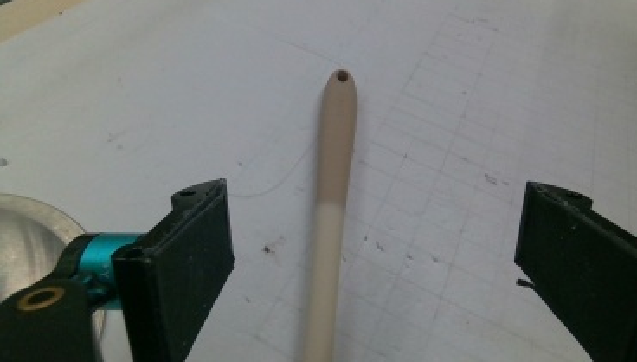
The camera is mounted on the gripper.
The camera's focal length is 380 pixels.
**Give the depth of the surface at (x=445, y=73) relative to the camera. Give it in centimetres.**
It's about 29.8 centimetres away.

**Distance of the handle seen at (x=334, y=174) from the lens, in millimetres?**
Looks like 206 millimetres.

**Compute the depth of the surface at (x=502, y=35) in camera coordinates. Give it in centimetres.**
That's 34.3 centimetres.

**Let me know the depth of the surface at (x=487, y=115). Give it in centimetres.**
Looks like 27.1 centimetres.

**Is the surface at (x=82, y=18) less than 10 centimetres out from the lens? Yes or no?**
no

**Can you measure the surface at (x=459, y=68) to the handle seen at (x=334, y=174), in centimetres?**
That's roughly 17.1 centimetres.

